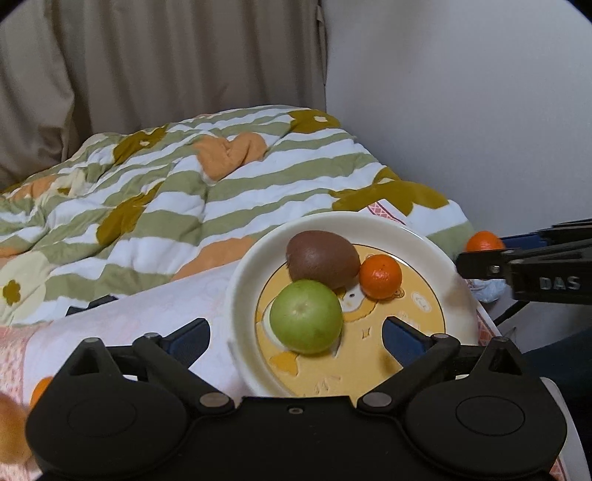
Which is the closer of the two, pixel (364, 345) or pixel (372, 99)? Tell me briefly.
Pixel (364, 345) is nearer.
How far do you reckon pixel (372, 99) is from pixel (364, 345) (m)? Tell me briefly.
The distance is about 0.934 m.
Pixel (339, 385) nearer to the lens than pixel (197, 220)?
yes
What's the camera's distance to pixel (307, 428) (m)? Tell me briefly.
Somewhere near 0.053 m.
